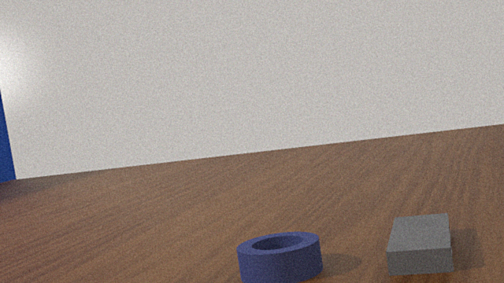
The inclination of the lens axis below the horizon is 4 degrees.
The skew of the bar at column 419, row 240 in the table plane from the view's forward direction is 17 degrees.
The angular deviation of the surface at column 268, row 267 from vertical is 0 degrees.
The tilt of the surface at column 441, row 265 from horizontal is 90 degrees.
